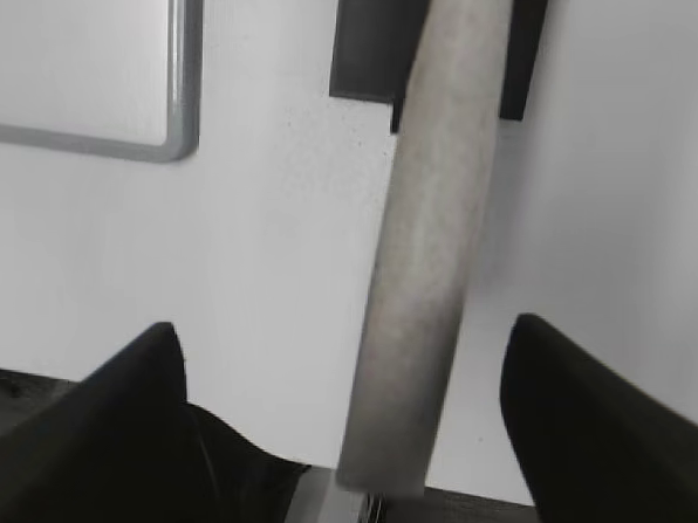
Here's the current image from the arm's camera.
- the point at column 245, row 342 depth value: 281 millimeters
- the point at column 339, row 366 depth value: 281 millimeters
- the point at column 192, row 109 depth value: 243 millimeters
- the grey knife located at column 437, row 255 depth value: 95 millimeters
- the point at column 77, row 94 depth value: 243 millimeters
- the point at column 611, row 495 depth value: 79 millimeters
